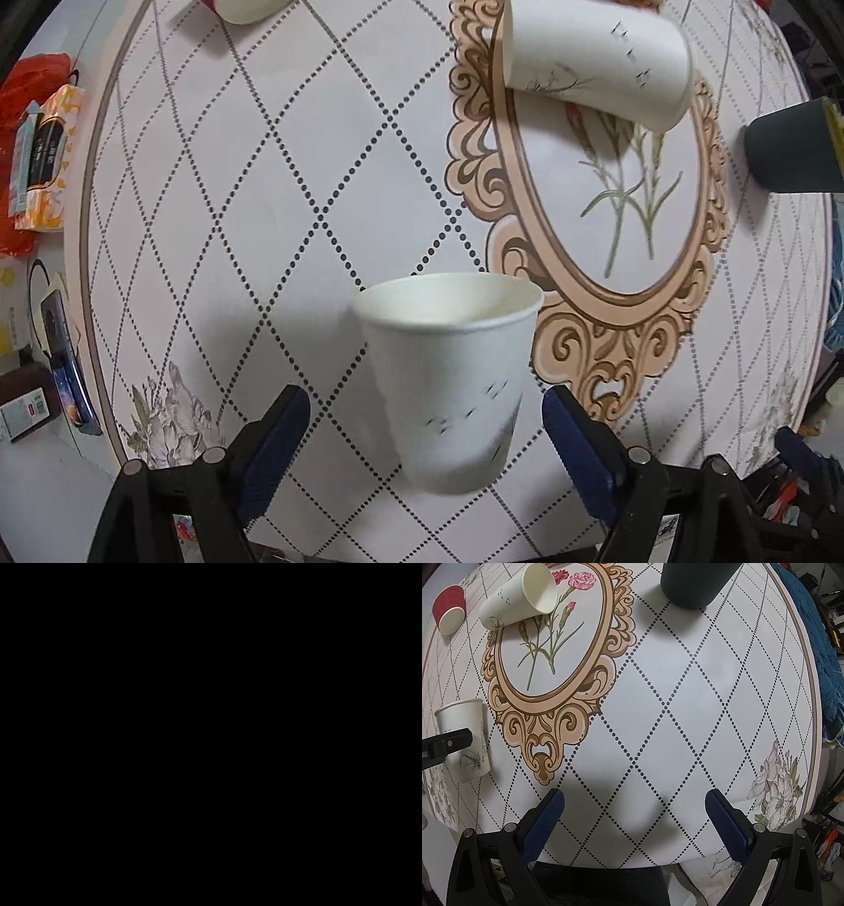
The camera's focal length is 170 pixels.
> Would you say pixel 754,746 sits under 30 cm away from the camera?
Yes
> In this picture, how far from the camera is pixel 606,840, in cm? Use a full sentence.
Pixel 606,840 appears at a camera distance of 18.1 cm.
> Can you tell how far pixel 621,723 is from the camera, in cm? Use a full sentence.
The range from the camera to pixel 621,723 is 17.4 cm.
